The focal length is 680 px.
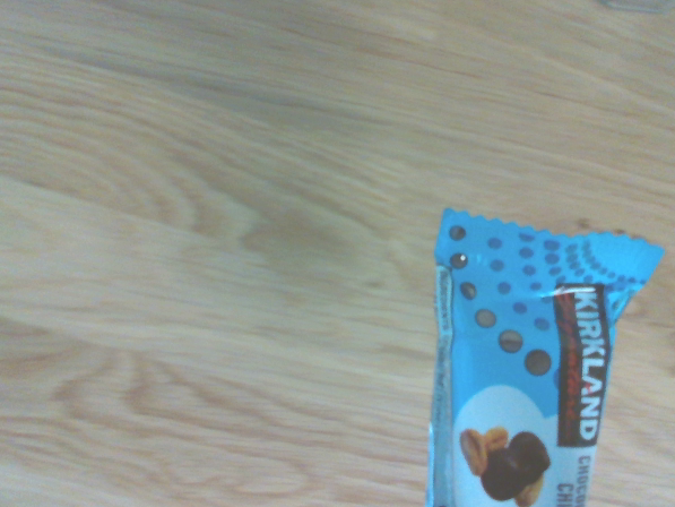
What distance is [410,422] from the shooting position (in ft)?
0.877

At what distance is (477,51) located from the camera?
275 millimetres

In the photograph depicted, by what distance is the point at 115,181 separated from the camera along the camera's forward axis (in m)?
0.264

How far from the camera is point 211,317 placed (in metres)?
0.265

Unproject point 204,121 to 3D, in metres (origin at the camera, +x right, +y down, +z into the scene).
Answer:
(-0.052, -0.051, 0.267)

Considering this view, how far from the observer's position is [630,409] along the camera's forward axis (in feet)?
0.901

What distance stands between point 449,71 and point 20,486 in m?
0.228

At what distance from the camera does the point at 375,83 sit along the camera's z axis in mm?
272

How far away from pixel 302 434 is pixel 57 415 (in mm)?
92

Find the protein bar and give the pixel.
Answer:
(536, 386)

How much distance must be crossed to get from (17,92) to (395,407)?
18.8 cm

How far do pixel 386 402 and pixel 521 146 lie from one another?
0.115 meters

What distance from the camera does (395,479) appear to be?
0.267 meters

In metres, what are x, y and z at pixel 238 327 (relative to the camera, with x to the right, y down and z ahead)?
(-0.038, 0.029, 0.266)

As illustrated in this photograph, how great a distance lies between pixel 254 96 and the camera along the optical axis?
26.9 cm
